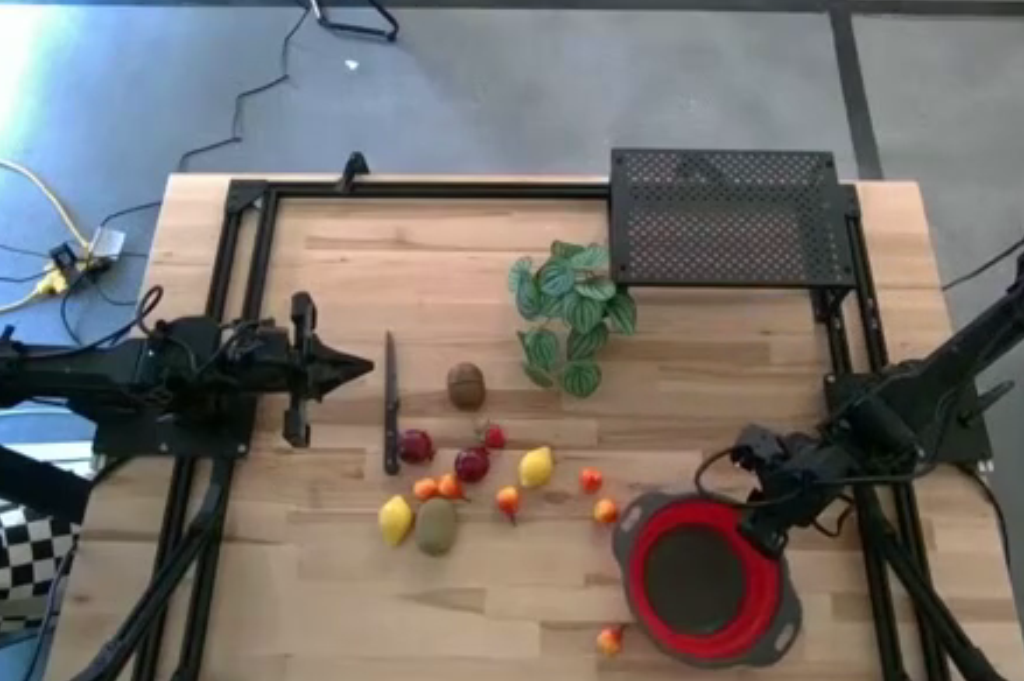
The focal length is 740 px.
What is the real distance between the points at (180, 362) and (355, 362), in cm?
19.3
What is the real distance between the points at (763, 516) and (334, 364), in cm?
52.2
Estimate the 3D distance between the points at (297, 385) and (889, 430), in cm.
63.5
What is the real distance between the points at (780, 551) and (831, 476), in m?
0.132
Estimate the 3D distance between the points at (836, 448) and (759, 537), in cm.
13.1
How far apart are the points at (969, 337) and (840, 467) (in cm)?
17.5
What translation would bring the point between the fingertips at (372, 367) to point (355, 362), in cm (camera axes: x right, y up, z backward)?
-1.8, 0.6, 0.8
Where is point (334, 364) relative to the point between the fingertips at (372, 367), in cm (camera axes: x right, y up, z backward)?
-4.4, 0.3, 0.2
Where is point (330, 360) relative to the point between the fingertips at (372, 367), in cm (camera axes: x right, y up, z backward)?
-4.7, 0.9, 1.4
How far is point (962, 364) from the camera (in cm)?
71.3
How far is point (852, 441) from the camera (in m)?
0.747
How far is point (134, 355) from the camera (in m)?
0.861
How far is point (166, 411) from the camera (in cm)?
91.2
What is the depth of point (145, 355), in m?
0.860
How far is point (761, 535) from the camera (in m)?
0.799
